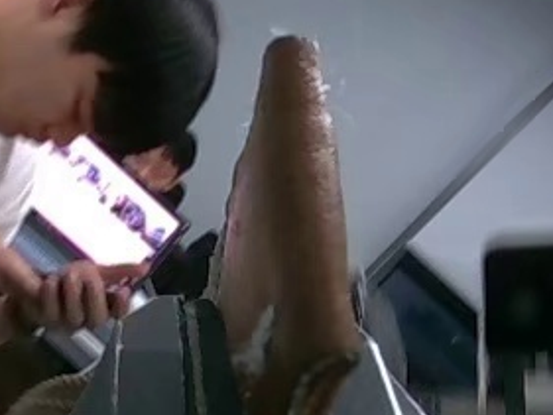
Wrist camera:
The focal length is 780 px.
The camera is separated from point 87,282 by 82.8 cm.
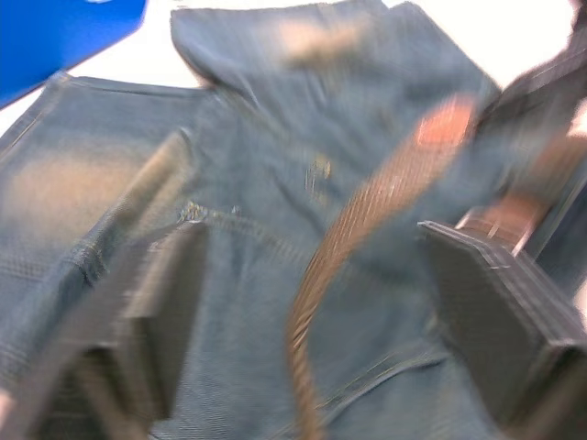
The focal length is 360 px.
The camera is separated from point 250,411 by 21.0 cm.
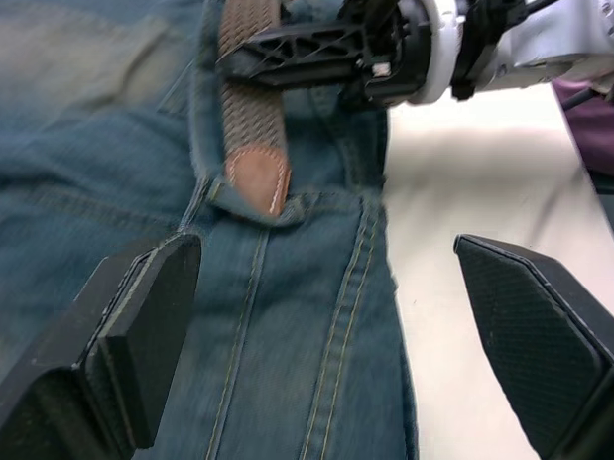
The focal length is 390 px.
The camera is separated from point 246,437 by 16.3 cm.
